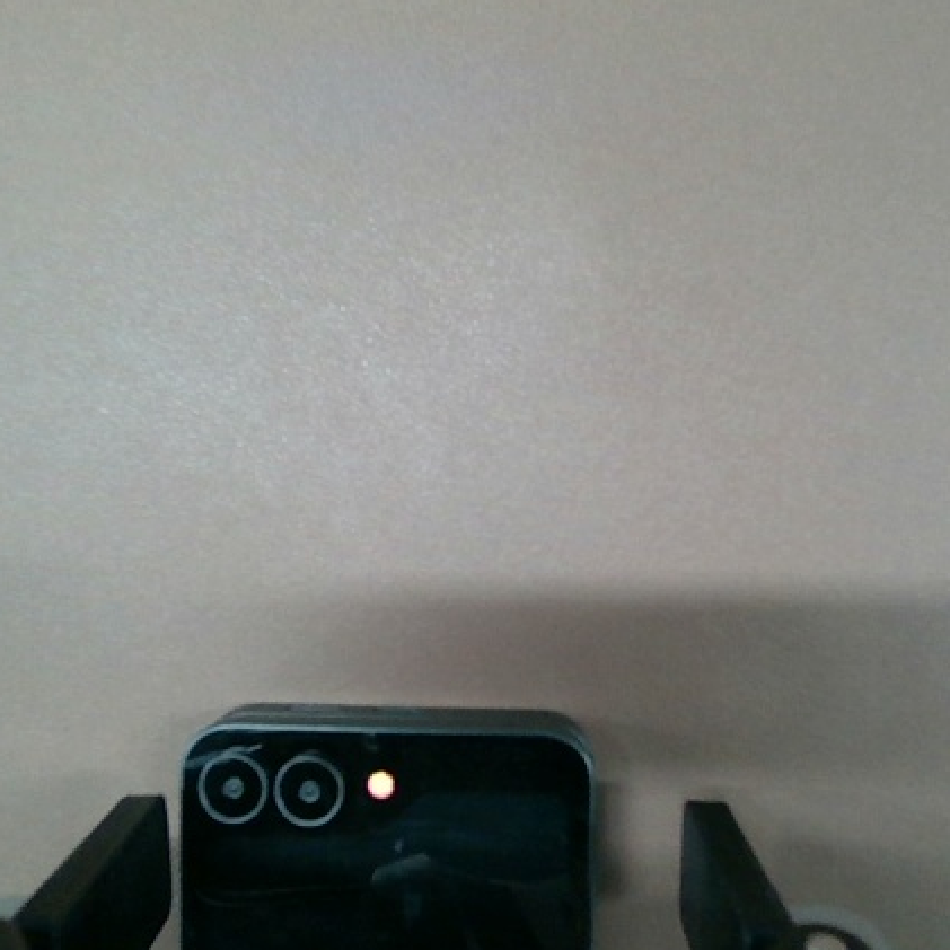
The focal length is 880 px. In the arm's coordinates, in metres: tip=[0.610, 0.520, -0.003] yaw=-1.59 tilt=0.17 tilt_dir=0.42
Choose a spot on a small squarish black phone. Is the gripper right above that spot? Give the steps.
Small squarish black phone: pixel (384, 896)
Going straight down, the gripper lands at: (433, 822)
Error right in the image: about -0.006 m
Error up in the image: about -0.006 m
Image right, in the arm's axes = (cos(yaw), sin(yaw)) = (cos(-1.59), sin(-1.59)) = (-0.019, -1.000)
Image up, in the arm's axes = (-sin(yaw), cos(yaw)) = (1.000, -0.019)
Move = error right * image right + error up * image up = -0.006 * (-0.019, -1.000) + (-0.006) * (1.000, -0.019) = (-0.006, 0.006) m
Goal = tip + move = (0.610, 0.520) + (-0.006, 0.006) = (0.604, 0.526) m
Distance to move = sqrt((-0.006)^2 + 0.006^2) = 0.008 m
Lined up (within 0.02 m)? 0.008 < 0.02, so yes
